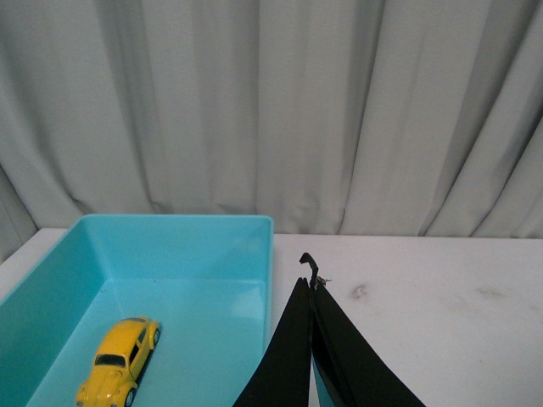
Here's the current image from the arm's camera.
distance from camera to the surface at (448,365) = 362 mm.
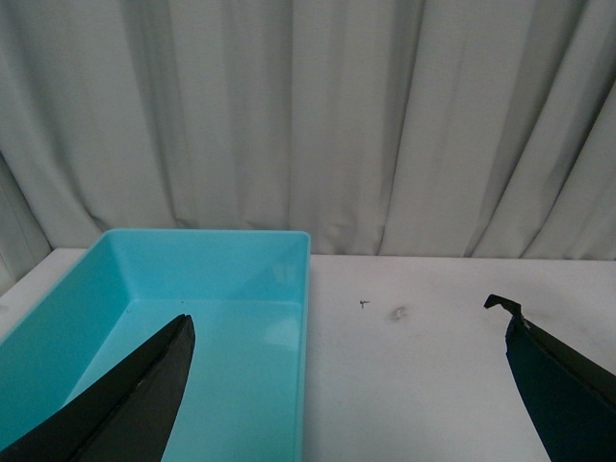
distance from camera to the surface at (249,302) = 492 mm.
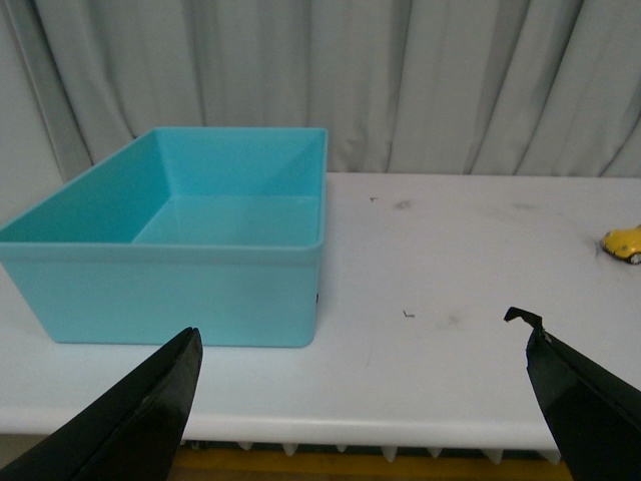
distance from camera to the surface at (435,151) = 649 mm.
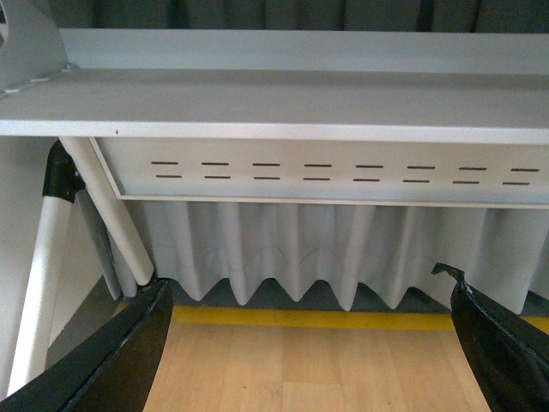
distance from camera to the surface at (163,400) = 638 mm.
